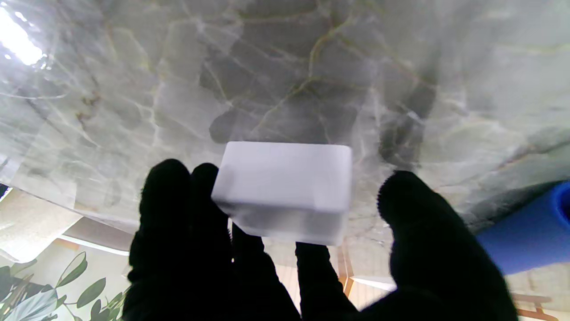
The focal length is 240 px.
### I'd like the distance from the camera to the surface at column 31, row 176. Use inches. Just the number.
9.3

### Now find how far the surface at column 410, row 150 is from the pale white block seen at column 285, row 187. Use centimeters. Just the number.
5.3

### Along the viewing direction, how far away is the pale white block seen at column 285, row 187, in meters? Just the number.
0.086

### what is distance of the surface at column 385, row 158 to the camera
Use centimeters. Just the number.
10.3

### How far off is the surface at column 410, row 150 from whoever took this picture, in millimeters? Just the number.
96

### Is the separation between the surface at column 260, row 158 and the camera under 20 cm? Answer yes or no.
Yes.

